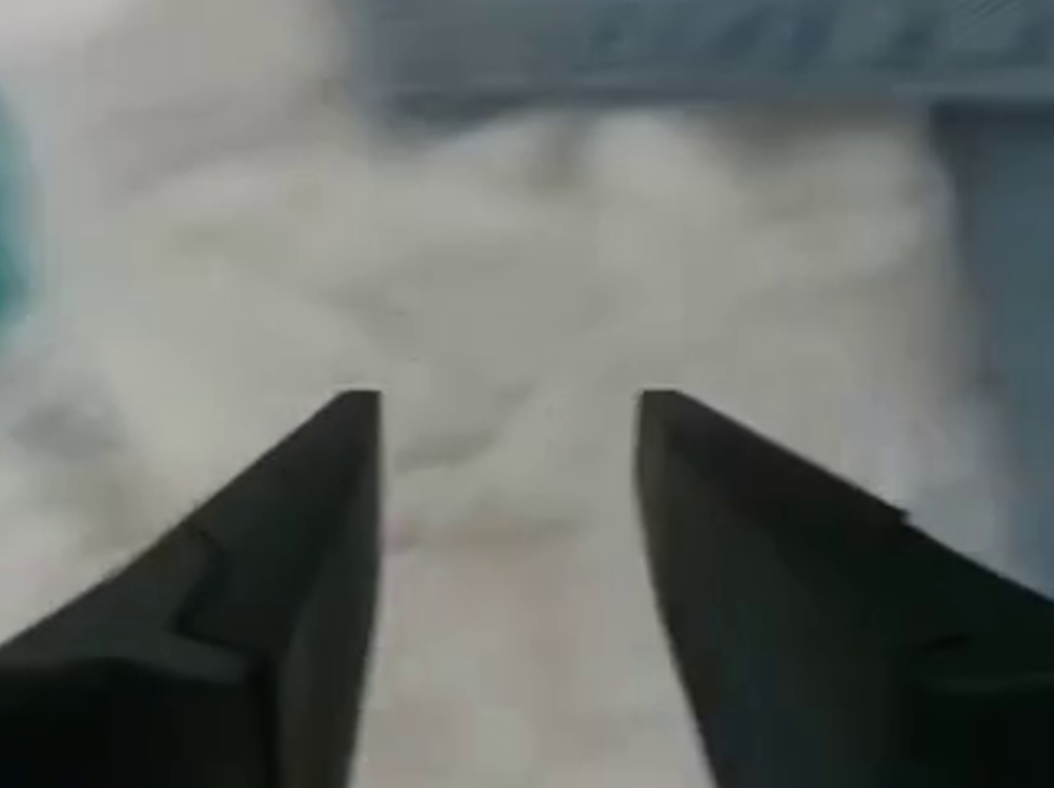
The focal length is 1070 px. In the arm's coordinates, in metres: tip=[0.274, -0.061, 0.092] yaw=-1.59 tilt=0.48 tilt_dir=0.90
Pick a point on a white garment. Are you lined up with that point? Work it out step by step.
White garment: at (520, 267)
Going straight down, the gripper lands at: (601, 389)
Error right in the picture: about -0.010 m
Error up in the picture: about 0.016 m
Picture right, in the arm's axes = (cos(yaw), sin(yaw)) = (cos(-1.59), sin(-1.59)) = (-0.019, -1.000)
Picture up, in the arm's axes = (-sin(yaw), cos(yaw)) = (1.000, -0.019)
Move = error right * picture right + error up * picture up = -0.010 * (-0.019, -1.000) + 0.016 * (1.000, -0.019) = (0.016, 0.010) m
Target = tip + move = (0.274, -0.061) + (0.016, 0.010) = (0.290, -0.051) m
Distance to move = sqrt(0.016^2 + 0.010^2) = 0.019 m
Lined up (within 0.02 m)? 0.019 < 0.02, so yes
